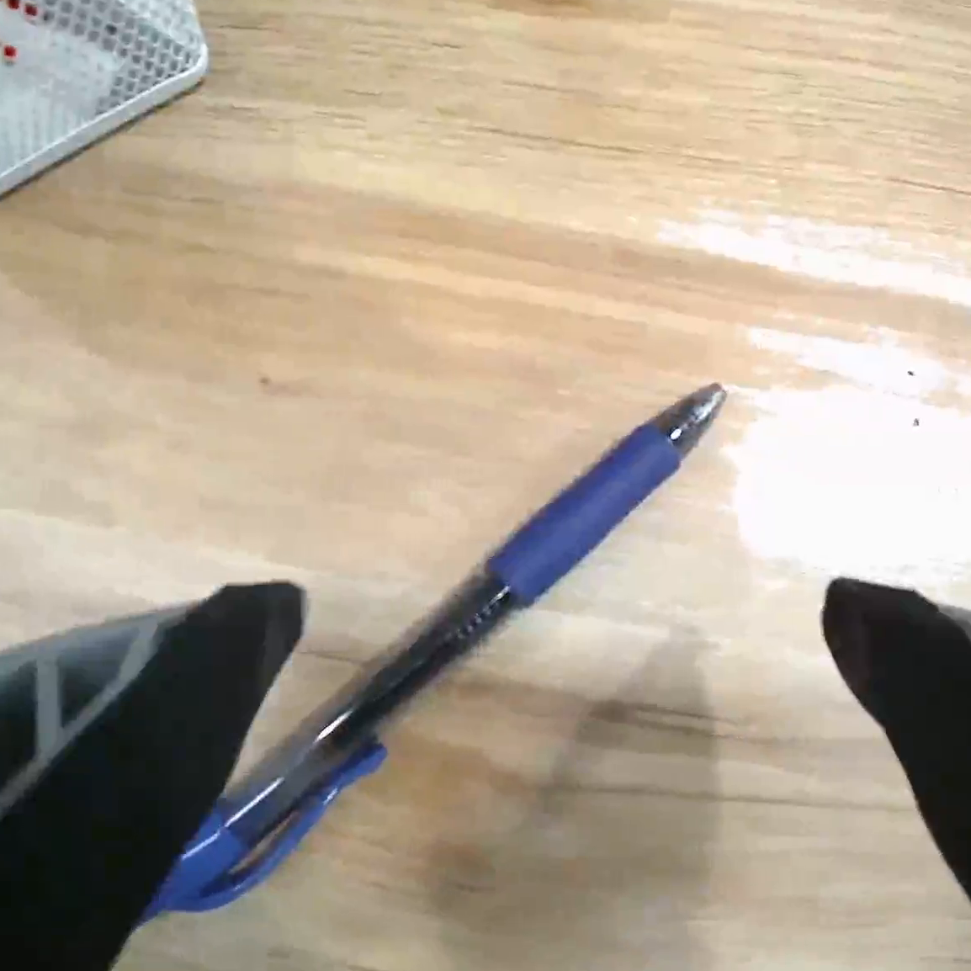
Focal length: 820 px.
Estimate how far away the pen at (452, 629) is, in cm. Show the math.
Real span ≈ 12.8 cm
Opposite edges: (166, 912), (691, 393)
Span in the image = √((691 - 166)² + (912 - 393)²) = 738 px
Depth = focal length × real span / span in the image = 820 × 12.8 / 738 = 14.2 cm
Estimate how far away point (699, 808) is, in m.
0.14
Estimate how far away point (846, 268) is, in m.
0.17
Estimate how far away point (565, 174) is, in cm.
17.4
